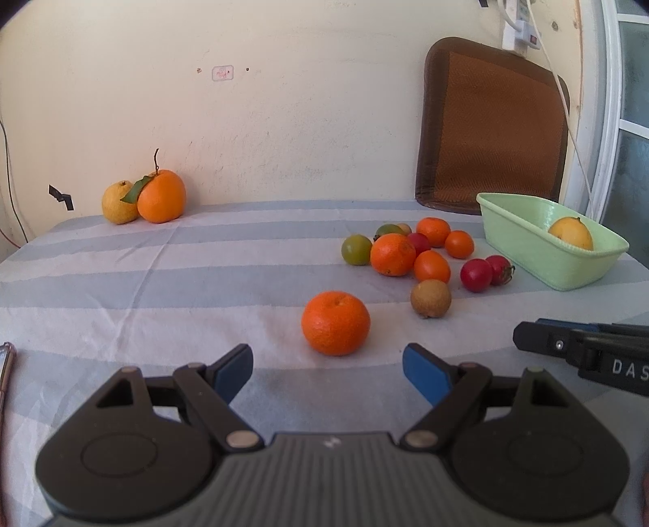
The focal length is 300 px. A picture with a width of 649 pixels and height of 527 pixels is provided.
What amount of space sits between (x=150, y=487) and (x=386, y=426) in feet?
0.404

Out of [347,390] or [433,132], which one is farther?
[433,132]

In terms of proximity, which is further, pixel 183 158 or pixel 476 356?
pixel 183 158

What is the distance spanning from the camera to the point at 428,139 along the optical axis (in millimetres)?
455

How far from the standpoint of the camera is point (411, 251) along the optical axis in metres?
0.248

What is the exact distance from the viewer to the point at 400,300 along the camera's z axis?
0.234 metres

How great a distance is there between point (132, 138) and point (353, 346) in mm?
499

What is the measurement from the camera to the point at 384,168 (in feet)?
1.615

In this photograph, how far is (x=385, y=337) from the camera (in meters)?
0.197

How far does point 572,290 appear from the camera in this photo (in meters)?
0.247

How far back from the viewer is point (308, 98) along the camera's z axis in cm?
41.3

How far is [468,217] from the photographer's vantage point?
0.428m

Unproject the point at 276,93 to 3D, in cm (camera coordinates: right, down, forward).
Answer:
(-8.6, -28.9, 40.1)

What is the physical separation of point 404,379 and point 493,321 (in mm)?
98

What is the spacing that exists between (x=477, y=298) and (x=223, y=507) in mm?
244

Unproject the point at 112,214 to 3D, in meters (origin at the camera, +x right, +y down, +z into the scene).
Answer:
(-0.340, -0.100, 0.370)

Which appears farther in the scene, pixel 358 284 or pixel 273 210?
pixel 273 210
